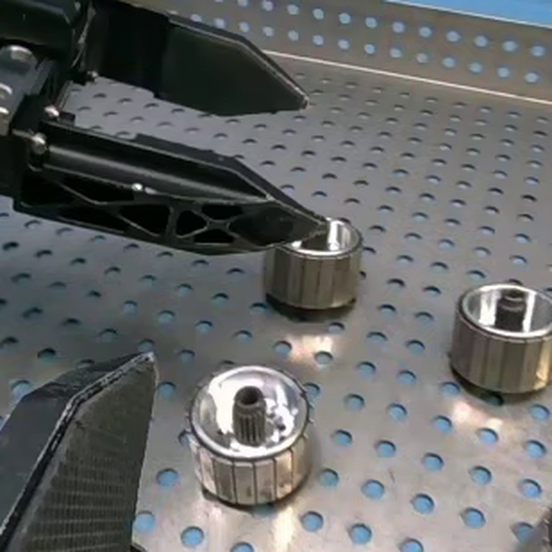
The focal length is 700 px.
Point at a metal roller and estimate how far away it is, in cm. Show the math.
Pixel: (508, 324)
Endpoints: (497, 392), (515, 284)
Apparent size = √((515 − 497)² + (392 − 284)²) = 109 px
True size ≈ 3.8 cm
Depth = focal length × true size ÷ apparent size = 700 × 3.8 ÷ 109 = 24.4 cm
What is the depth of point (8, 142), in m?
0.172
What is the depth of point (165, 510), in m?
0.204
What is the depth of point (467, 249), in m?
0.289
